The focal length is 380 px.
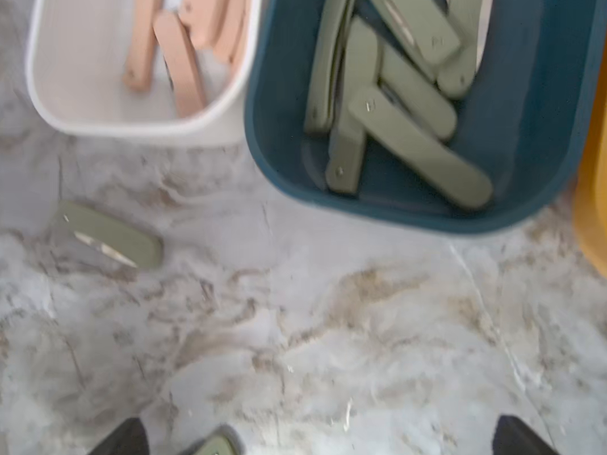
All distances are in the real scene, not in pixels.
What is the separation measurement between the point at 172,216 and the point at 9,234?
0.511 feet

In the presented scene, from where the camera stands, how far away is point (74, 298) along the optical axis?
0.307 m

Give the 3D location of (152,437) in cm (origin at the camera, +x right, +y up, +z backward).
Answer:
(-10.4, -13.6, -27.5)

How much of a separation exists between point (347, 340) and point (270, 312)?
0.054m

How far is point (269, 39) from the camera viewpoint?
0.210m

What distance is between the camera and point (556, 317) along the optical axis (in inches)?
8.26

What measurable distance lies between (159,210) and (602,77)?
0.916 feet

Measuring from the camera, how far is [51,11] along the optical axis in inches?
10.39

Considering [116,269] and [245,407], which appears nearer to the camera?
[245,407]

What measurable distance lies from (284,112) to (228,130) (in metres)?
0.038

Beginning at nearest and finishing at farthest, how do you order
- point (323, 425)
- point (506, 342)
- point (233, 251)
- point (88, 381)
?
point (506, 342) < point (323, 425) < point (233, 251) < point (88, 381)

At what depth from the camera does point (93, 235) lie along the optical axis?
0.300 meters

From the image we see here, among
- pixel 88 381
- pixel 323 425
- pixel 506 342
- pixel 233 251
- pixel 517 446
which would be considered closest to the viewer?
pixel 517 446

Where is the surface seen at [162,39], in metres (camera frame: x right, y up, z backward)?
(-0.106, 0.132, -0.293)

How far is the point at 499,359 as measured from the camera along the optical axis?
21.6cm

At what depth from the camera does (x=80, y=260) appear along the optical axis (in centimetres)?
31.0

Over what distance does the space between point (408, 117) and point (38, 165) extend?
0.304 m

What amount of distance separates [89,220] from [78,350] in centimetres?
9.2

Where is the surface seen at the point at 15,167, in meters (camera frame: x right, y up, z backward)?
(-0.246, 0.048, -0.340)

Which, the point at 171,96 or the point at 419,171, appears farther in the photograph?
the point at 171,96

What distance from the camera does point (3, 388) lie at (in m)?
0.317

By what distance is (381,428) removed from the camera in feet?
0.758

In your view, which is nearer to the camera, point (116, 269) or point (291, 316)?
point (291, 316)
